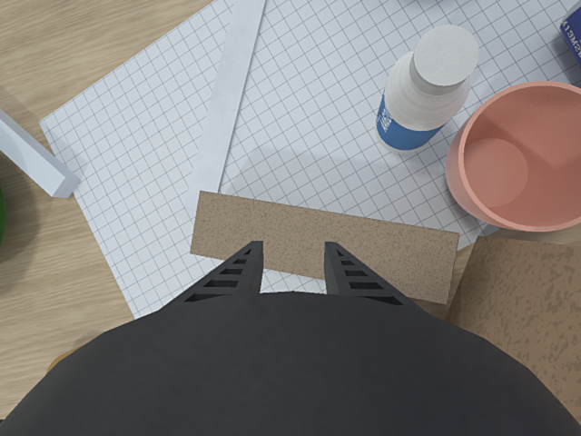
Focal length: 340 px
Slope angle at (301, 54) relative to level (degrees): 0
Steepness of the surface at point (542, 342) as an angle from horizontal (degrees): 90
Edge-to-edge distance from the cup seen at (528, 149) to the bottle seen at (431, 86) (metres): 0.01
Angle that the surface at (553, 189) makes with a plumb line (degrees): 17
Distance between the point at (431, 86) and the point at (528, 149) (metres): 0.15
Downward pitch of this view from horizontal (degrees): 81
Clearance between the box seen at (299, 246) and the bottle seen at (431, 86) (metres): 0.06
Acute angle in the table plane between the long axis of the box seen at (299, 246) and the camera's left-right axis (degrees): 10
